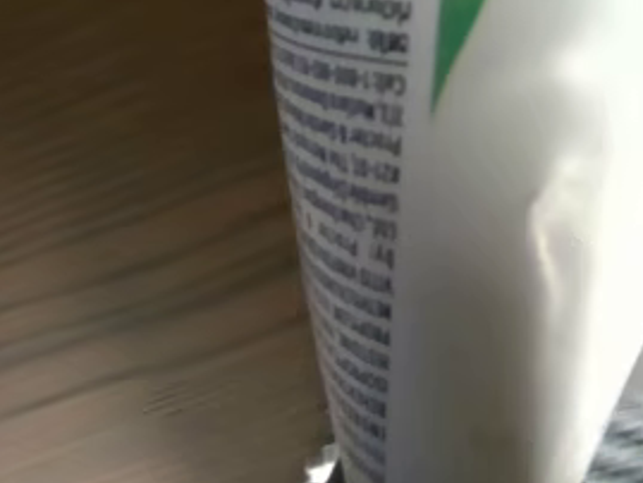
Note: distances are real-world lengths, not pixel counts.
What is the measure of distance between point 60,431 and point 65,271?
1.41 inches

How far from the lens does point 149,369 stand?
152 mm

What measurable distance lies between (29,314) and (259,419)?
4.6 cm

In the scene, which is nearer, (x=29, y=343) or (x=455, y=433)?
(x=455, y=433)

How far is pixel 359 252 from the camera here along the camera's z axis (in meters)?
0.064

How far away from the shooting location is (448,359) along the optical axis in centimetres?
6.2

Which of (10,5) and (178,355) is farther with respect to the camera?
(178,355)

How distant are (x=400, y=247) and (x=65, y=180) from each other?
0.090 meters

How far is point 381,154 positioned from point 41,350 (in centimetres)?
11.1

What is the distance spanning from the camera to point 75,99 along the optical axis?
5.10 inches

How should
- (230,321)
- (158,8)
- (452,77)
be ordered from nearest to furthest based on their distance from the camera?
(452,77) < (158,8) < (230,321)

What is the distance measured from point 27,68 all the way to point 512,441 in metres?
0.100

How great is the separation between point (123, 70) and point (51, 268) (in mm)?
40

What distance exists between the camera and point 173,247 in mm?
140

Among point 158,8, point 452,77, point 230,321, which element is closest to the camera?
point 452,77

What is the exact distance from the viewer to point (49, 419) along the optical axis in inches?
6.30

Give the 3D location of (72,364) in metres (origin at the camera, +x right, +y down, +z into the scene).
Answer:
(-0.045, 0.022, 0.153)

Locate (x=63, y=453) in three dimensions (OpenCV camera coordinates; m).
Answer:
(-0.049, 0.041, 0.163)

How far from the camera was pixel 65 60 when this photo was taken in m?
0.127

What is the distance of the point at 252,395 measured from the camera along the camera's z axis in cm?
15.3

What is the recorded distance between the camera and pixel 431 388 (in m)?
0.062

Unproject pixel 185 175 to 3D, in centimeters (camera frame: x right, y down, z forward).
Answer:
(-2.2, -1.1, 13.3)
